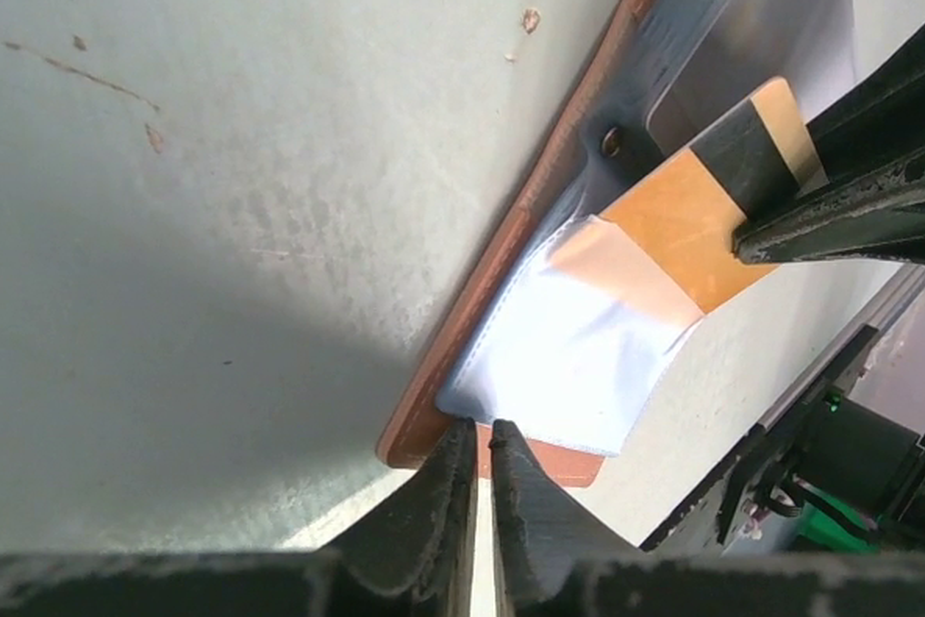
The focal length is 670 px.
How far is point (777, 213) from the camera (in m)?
0.152
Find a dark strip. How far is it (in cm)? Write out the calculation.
Pixel: (735, 147)
Edge pixels: (720, 180), (774, 144)
Size in the image = √((774 - 720)² + (180 - 144)²) = 65 px
Real size ≈ 1.3 cm
Depth = focal length · real size / size in the image = 670 · 1.3 / 65 = 13.4 cm
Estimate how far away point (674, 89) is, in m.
0.134
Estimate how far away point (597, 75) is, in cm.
13.0
